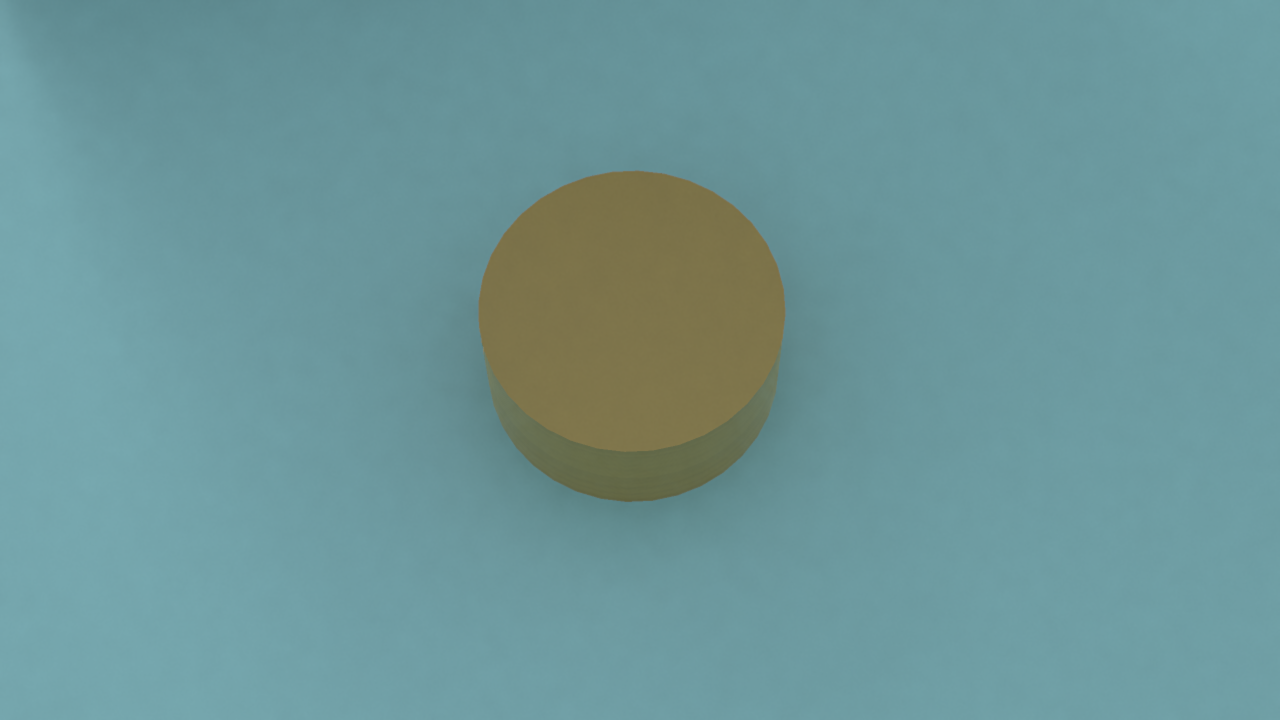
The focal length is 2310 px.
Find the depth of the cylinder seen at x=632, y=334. Approximately 32.3 centimetres
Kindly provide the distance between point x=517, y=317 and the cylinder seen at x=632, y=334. Approximately 1.6 centimetres
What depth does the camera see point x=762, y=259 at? Approximately 32.7 centimetres
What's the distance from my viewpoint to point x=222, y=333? Approximately 34.6 centimetres
